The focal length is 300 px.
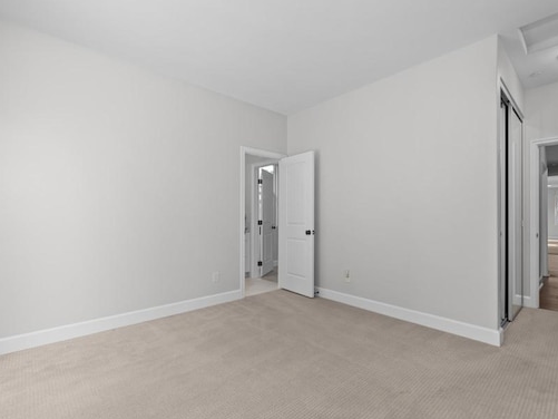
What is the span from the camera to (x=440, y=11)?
2.35 m

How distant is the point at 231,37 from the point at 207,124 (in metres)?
1.31

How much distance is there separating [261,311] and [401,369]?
1.82m

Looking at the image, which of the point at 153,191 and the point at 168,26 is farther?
the point at 153,191

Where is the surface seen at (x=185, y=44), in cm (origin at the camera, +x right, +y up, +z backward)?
(-86, 154, -293)

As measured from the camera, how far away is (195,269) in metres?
3.78

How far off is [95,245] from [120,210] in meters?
0.42

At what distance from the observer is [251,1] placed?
2.33 meters

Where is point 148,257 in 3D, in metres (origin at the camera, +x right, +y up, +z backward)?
(-1.42, -0.54, -3.43)

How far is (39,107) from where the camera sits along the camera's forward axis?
283 cm

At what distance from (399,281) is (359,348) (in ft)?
3.52

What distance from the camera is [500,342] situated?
2.56 m

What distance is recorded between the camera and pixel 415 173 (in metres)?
3.22

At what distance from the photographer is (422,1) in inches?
88.6

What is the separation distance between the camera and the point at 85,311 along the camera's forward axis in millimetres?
3017

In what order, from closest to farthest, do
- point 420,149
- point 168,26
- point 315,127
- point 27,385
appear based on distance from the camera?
point 27,385 < point 168,26 < point 420,149 < point 315,127

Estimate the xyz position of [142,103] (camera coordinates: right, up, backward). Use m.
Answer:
(-1.47, 1.15, -3.42)

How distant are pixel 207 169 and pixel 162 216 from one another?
817 millimetres

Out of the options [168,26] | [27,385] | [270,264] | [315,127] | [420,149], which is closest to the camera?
[27,385]

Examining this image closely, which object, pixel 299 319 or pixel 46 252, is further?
pixel 299 319

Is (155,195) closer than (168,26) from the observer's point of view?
No

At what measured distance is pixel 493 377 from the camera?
6.73ft

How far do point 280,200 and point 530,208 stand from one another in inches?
132
